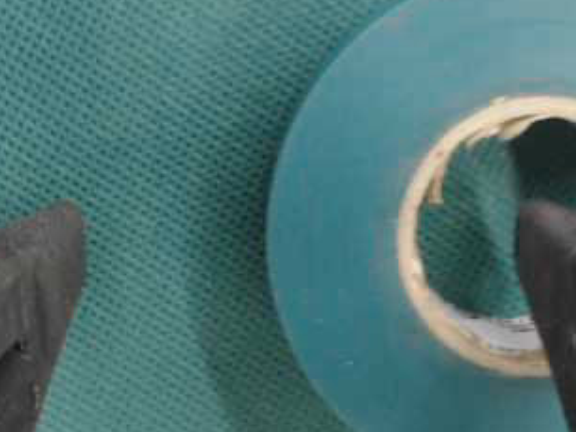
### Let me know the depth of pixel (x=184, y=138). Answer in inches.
6.8 inches

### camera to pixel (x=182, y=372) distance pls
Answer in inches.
7.1 inches

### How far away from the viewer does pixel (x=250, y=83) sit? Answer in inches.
6.8 inches

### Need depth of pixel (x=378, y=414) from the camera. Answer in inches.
6.3 inches

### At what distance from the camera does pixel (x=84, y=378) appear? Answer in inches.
7.1 inches

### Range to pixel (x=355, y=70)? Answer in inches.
6.2 inches

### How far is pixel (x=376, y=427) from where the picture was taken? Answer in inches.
6.3 inches

